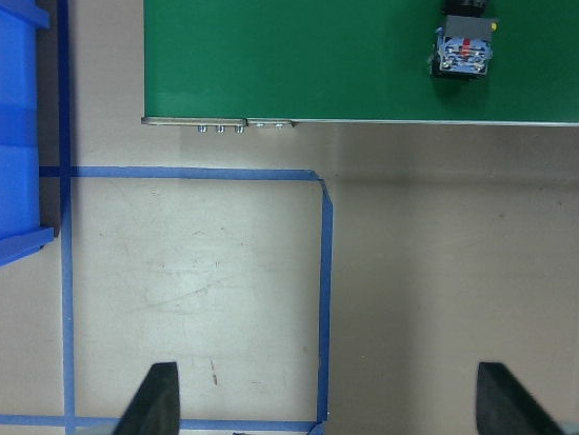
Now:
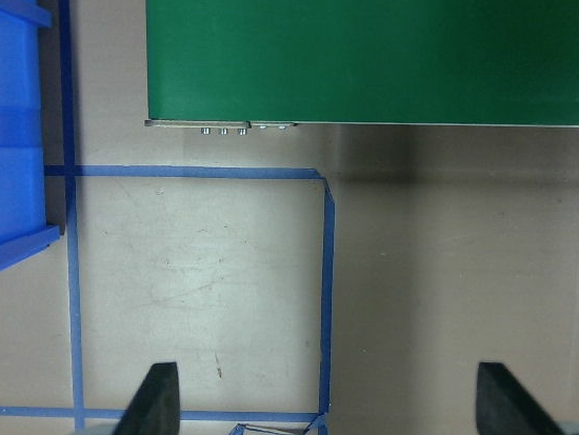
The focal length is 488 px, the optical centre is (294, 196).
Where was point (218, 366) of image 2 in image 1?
[213, 372]
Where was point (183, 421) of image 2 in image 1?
[180, 427]
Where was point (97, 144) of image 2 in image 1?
[93, 145]
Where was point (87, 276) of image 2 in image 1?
[81, 279]
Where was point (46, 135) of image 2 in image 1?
[42, 135]
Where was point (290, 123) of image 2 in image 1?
[287, 121]
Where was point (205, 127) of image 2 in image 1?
[202, 125]
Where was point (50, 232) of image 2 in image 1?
[43, 233]
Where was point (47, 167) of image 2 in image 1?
[43, 168]
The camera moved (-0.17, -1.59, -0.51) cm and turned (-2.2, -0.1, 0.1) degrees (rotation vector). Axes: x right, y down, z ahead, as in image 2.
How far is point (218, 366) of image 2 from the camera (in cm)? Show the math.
Match in image 1: (213, 372)
Lens distortion: small
With the camera's turn undone = (213, 372) rotated by (2.2, 0.1, -0.1) degrees = (215, 351)
Parallax in y = 351 - 366 = -15 px
Pixels from centre = 351 - 196 = 155 px
Depth = (focal length * move down - pixels from centre * move ahead) / parallax = (488 * (-1.59) - 155 * (-0.51)) / (-15) = (-775.92 - (-79.05)) / (-15) = -696.87 / (-15) = 46.5 cm
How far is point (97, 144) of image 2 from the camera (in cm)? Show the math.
Match in image 1: (93, 145)
Lens distortion: small
With the camera's turn undone = (93, 145) rotated by (2.2, 0.1, -0.1) degrees = (93, 126)
Parallax in y = 126 - 144 = -18 px
Pixels from centre = 126 - 196 = -70 px
Depth = (focal length * move down - pixels from centre * move ahead) / parallax = (488 * (-1.59) - (-70) * (-0.51)) / (-18) = (-775.92 - 35.7) / (-18) = -811.62 / (-18) = 45.1 cm
